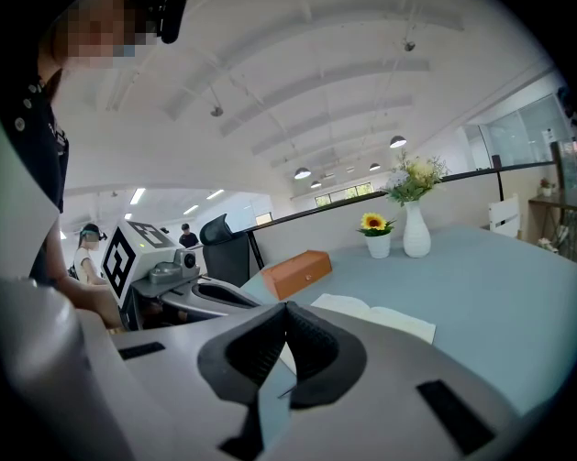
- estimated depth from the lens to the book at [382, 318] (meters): 0.219
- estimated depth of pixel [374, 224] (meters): 0.488
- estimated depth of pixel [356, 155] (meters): 4.970
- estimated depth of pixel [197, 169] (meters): 2.499
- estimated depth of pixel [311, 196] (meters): 5.951
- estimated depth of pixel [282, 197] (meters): 5.604
